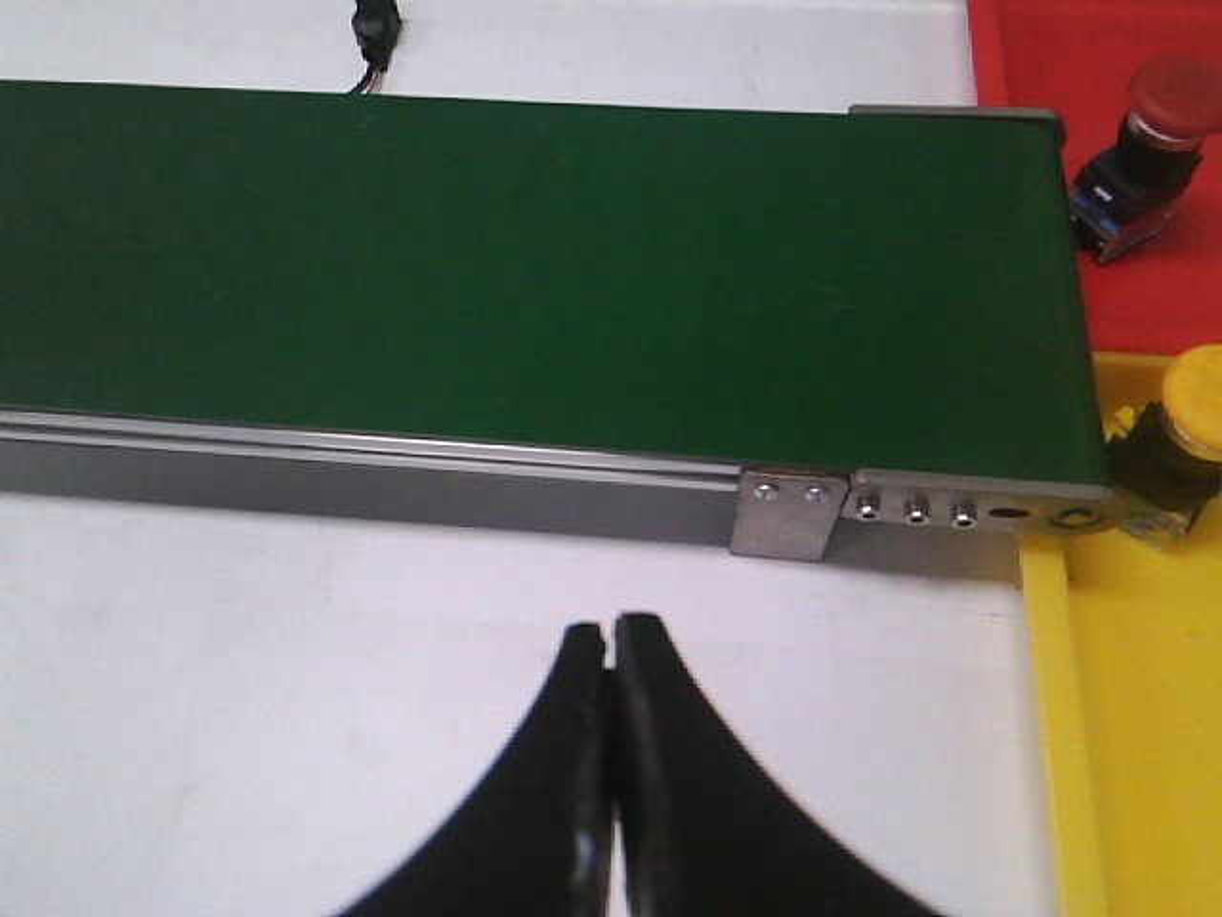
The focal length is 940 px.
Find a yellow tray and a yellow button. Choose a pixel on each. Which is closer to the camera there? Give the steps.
Yellow tray: at (1127, 612), depth ≈ 33.1 cm
Yellow button: at (1194, 377), depth ≈ 28.9 cm
Comparison: 28.9 < 33.1
Answer: yellow button
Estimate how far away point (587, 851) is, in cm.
6.9
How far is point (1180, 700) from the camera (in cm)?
31.6
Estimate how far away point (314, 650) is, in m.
0.34
